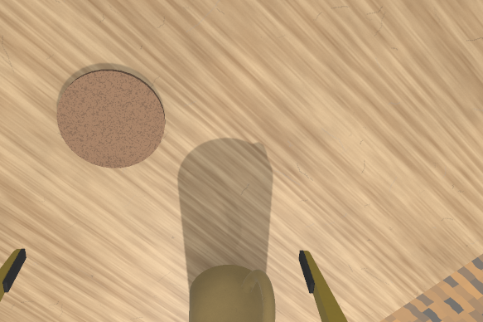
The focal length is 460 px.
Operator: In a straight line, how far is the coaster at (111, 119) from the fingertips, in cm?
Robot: 21.8
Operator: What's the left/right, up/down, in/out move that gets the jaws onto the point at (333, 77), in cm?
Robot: 11.9 to the right, then 0.2 up, then 21.1 forward
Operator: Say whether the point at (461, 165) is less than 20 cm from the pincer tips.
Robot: No
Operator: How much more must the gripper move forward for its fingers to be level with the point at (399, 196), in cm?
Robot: 21.8
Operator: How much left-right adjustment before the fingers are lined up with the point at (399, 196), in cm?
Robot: 19.2 to the right
